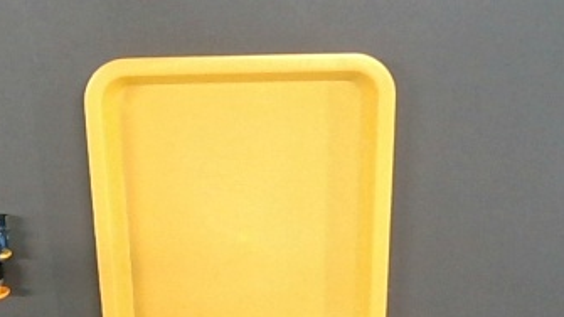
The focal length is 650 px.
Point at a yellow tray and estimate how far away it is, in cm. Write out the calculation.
Pixel: (238, 64)
Opposite edges: (95, 236), (392, 229)
Size in the image = sqrt((392 - 95)^2 + (236 - 229)^2) = 297 px
Real size: about 26.6 cm
Distance from the camera = focal length * real size / size in the image = 650 * 26.6 / 297 = 58.2 cm
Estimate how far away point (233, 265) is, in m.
0.625
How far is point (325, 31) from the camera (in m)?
0.566
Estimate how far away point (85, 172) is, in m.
0.602
